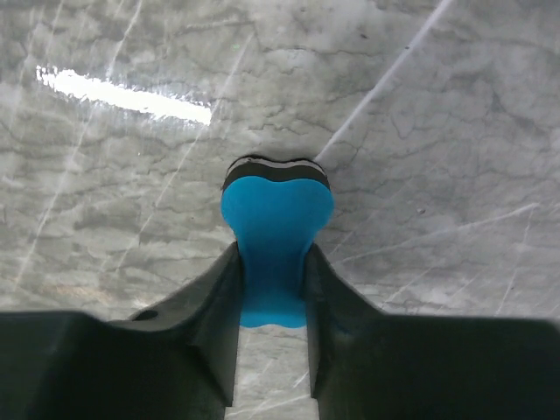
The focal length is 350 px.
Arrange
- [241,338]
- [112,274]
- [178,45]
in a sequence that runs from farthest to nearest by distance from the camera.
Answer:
[241,338], [112,274], [178,45]

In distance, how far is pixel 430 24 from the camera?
10.5 centimetres

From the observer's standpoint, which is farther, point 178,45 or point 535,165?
point 535,165

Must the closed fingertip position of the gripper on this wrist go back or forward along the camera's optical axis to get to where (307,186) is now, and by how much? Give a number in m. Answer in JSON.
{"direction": "back", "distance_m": 0.036}

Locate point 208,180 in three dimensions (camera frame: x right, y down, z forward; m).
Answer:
(-0.030, -0.011, 0.133)

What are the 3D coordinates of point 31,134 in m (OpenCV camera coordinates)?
(-0.093, -0.027, 0.124)

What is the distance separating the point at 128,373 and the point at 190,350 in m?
0.017

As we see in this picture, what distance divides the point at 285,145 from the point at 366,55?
40 millimetres

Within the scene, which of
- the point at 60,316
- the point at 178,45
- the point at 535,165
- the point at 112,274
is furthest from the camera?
the point at 112,274

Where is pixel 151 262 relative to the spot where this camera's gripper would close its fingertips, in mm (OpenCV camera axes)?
(-56, 6, 5)

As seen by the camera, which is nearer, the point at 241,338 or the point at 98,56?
the point at 98,56

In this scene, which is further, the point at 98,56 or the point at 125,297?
the point at 125,297

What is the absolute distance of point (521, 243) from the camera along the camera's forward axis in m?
0.148

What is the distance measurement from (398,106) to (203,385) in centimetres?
10.3

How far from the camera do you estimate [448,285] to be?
0.529 ft

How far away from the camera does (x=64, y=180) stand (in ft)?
0.439

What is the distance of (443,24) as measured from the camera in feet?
0.345

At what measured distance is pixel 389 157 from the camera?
12.8cm

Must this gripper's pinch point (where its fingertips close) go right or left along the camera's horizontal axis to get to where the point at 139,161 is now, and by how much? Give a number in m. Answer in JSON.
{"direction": "left", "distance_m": 0.050}

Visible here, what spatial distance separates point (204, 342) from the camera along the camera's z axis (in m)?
0.070

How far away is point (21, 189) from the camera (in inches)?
5.34

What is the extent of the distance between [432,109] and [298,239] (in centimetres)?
6.5

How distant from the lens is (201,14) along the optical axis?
0.104 metres

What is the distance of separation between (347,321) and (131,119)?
100mm

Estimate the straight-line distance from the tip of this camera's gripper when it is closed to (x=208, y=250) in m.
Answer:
0.029

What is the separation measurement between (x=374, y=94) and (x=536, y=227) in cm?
9.3

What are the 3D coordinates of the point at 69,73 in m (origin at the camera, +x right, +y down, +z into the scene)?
(-0.072, -0.045, 0.113)
